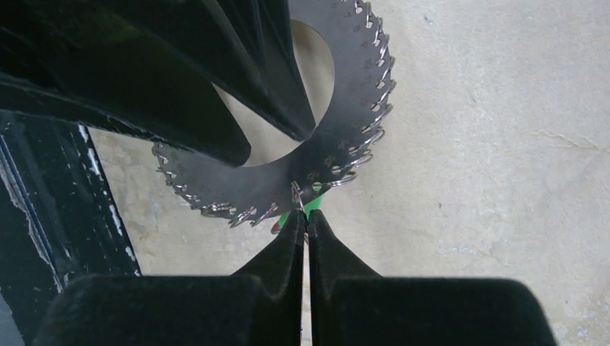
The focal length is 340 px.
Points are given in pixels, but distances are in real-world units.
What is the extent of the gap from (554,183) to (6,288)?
0.402 meters

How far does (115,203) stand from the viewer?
0.247m

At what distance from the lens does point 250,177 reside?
16.5 cm

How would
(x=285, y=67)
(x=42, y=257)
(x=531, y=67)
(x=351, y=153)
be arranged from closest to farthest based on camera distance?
1. (x=285, y=67)
2. (x=351, y=153)
3. (x=531, y=67)
4. (x=42, y=257)

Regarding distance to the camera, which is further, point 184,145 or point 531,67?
point 531,67

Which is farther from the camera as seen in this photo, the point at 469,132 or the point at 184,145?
the point at 469,132

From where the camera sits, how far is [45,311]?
26.2 centimetres

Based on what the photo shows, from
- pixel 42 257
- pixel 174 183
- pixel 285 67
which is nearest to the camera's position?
pixel 285 67

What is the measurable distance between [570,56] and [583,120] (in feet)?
0.132

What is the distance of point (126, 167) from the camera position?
0.241 meters

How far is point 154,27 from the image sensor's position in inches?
2.71

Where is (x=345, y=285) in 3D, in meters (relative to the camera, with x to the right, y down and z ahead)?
(0.004, 0.012, 0.035)

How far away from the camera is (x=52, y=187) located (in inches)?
9.62

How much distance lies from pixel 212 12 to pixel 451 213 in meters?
0.205

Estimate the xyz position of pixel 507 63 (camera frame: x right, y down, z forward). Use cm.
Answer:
(12.4, -6.6, 20.6)

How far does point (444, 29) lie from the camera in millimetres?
205

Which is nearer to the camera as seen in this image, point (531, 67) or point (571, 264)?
point (531, 67)

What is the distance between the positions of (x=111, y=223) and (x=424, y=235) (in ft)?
0.734

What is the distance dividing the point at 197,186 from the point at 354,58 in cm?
9.8

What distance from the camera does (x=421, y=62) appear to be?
0.210m

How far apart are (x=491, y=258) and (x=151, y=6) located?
24.6 centimetres

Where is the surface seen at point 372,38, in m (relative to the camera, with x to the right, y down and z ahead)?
(0.030, -0.060, 0.154)

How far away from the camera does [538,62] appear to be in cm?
20.4
